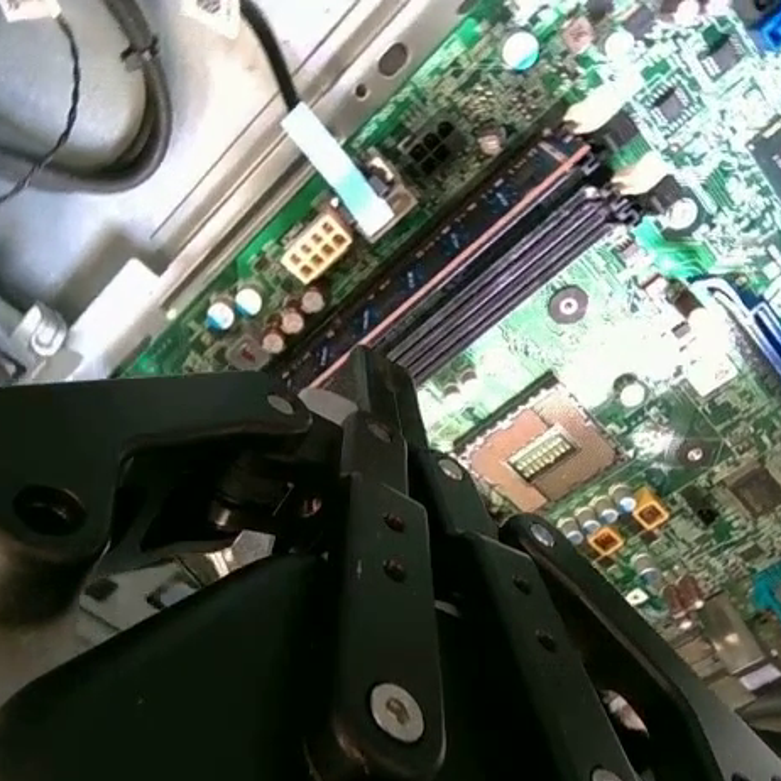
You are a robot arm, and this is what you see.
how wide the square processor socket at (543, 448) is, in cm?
4.0 centimeters

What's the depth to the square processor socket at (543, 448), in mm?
227 millimeters

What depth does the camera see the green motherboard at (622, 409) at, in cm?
22.0 centimeters

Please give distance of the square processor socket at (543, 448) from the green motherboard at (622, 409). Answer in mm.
29 millimeters

